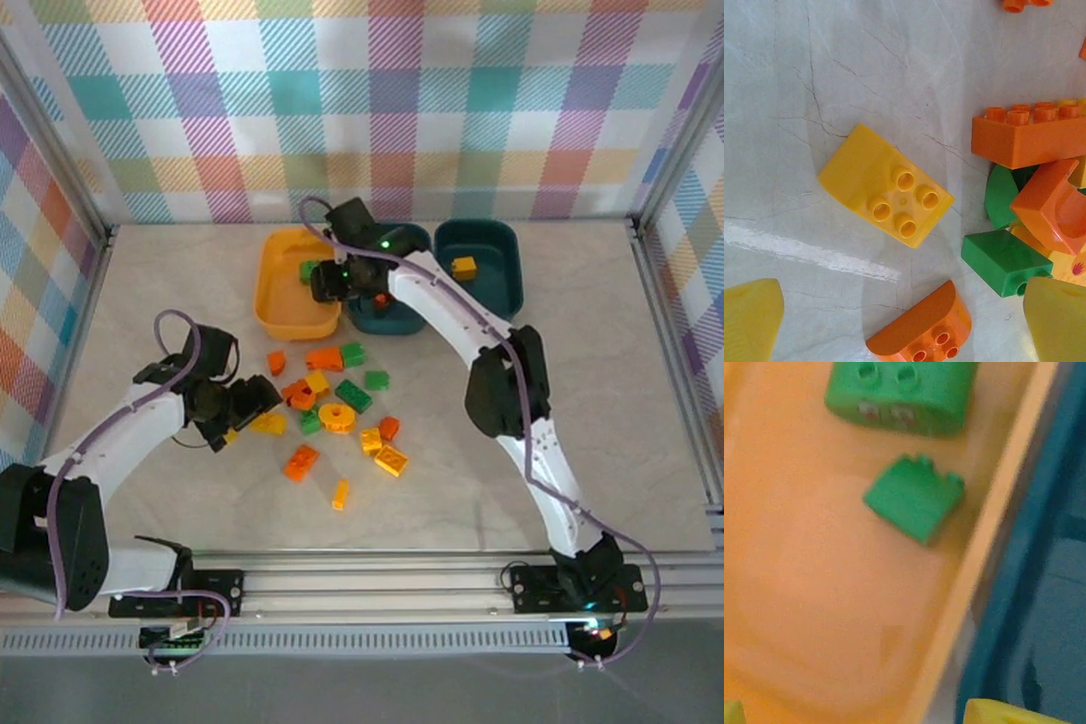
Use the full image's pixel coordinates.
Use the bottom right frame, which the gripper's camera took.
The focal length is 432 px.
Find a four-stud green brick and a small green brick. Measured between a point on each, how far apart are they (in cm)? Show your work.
Four-stud green brick: pixel (904, 375), depth ≈ 16.9 cm
Small green brick: pixel (914, 496), depth ≈ 17.5 cm
Gap across the image ≈ 4.7 cm
Depth gap = 17.5 - 16.9 = 0.6 cm
Distance = √(gap across the image² + depth gap²) = √(4.7² + 0.6²) = 4.7 cm
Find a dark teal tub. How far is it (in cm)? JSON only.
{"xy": [1071, 516], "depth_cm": 18.2}
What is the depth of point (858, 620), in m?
0.21
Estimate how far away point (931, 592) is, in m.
0.20
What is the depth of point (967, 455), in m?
0.20
